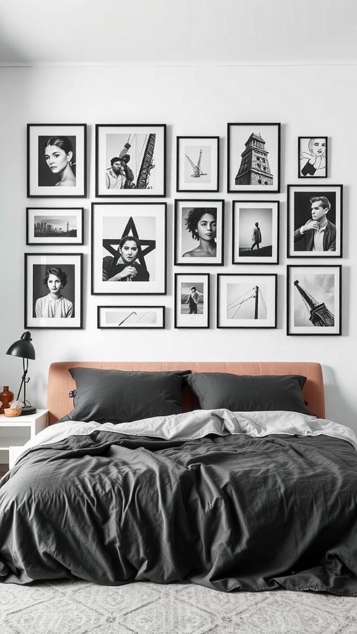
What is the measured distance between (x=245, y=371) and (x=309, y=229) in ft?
3.71

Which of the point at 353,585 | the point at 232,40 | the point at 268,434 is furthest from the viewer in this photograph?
the point at 232,40

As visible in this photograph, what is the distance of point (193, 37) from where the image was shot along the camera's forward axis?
3.88 m

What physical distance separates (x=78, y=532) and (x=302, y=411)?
187cm

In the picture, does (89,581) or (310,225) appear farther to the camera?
(310,225)

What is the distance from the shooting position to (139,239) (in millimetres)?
4254

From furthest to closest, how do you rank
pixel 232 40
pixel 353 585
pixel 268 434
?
pixel 232 40 > pixel 268 434 > pixel 353 585

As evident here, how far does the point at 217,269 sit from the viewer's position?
4.26 m

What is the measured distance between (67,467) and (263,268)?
2282mm

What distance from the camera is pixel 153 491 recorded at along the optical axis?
2.37 meters

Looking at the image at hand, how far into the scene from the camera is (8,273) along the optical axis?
4.28m

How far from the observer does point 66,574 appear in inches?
91.4

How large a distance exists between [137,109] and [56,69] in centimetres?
66

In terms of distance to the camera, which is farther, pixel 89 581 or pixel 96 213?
pixel 96 213

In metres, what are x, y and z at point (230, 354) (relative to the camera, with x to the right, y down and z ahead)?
(0.38, 0.27, 4.27)

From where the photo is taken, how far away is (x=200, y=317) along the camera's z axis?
4254mm

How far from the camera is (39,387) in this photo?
14.0ft

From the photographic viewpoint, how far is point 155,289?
4.26 m

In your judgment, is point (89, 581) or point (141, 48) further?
point (141, 48)

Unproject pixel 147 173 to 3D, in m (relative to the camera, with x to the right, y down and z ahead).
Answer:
(-0.23, -1.05, 4.25)

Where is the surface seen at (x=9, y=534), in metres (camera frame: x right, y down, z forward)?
(-0.68, 0.88, 2.36)

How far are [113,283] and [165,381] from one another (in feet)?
2.86

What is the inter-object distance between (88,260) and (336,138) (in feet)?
6.60
